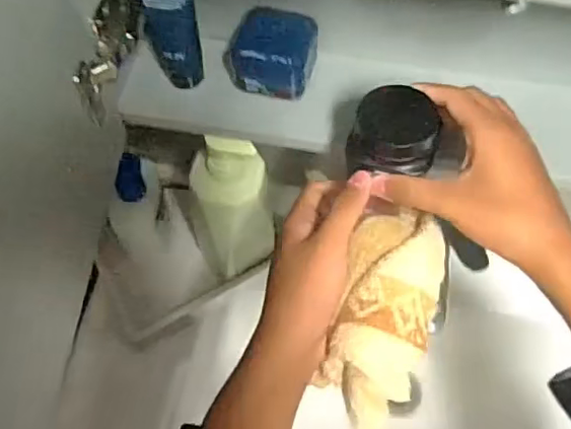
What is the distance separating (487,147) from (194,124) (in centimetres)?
28.4

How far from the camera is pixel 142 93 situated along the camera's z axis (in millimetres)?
536

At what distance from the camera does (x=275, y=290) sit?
0.43m

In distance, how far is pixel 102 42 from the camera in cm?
46.9

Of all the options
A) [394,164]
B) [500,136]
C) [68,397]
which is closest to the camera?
[500,136]

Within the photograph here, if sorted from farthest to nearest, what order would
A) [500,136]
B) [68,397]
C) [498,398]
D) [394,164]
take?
[498,398] > [68,397] > [394,164] > [500,136]

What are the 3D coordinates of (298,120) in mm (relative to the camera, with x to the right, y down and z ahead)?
(15, -97, 602)

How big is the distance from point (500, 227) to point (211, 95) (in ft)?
0.99

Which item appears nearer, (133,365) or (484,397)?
(133,365)

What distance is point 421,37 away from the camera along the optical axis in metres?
0.61

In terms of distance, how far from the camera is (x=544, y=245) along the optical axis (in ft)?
1.23

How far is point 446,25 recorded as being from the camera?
60.4 cm

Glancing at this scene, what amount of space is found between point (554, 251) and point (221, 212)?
33.4 centimetres

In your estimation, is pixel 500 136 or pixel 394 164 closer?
pixel 500 136

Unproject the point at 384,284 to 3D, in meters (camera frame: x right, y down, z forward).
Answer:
(0.068, 0.046, 0.413)

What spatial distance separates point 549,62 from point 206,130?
0.36 m

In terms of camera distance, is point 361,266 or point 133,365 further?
point 133,365

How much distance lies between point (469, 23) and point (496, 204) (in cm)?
29.0

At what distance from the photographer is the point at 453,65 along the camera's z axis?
2.037 feet

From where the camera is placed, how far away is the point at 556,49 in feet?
1.96

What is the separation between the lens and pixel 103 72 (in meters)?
0.46

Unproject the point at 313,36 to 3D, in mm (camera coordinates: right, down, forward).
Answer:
(26, -157, 515)
